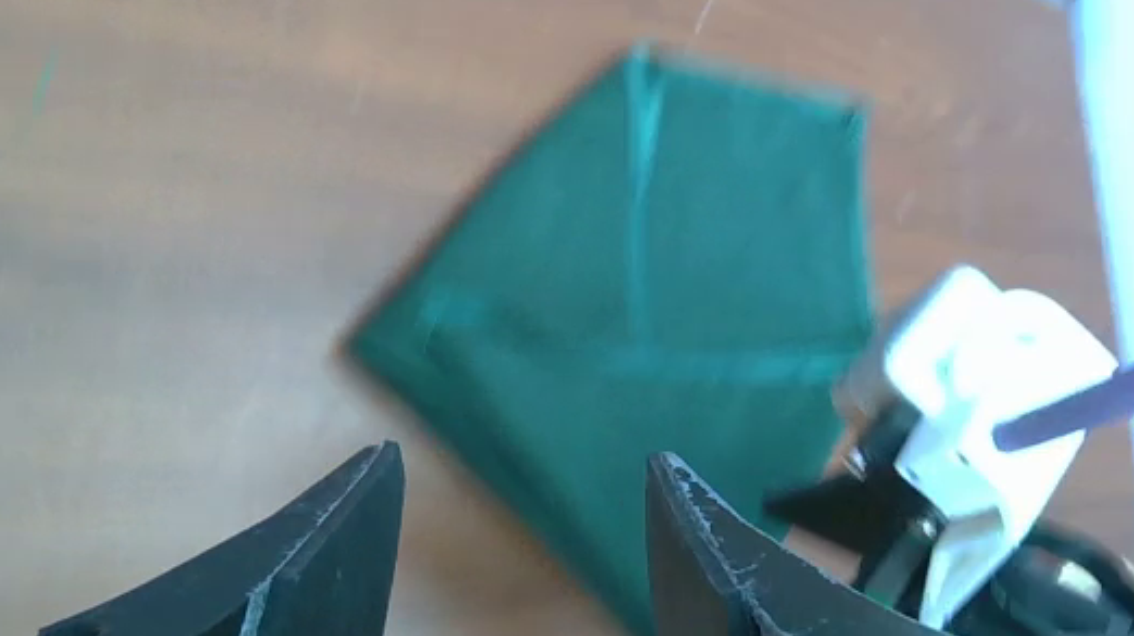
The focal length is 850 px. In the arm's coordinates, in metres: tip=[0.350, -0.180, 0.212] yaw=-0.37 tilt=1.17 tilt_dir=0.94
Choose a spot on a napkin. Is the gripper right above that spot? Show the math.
Napkin: at (663, 302)
Going straight down, the gripper lands at: (270, 512)
Gap right in the picture ~ 0.181 m
Gap up in the picture ~ 0.106 m
Picture right, in the arm's axes = (cos(yaw), sin(yaw)) = (cos(-0.37), sin(-0.37)) = (0.932, -0.362)
Picture up, in the arm's axes = (-sin(yaw), cos(yaw)) = (0.362, 0.932)
Move = gap right * picture right + gap up * picture up = 0.181 * (0.932, -0.362) + 0.106 * (0.362, 0.932) = (0.207, 0.033) m
Goal = tip + move = (0.350, -0.180) + (0.207, 0.033) = (0.557, -0.147) m
Length of the move = sqrt(0.207**2 + 0.033**2) = 0.210 m
Lined up (within 0.02 m)? 0.210 >= 0.02, so no
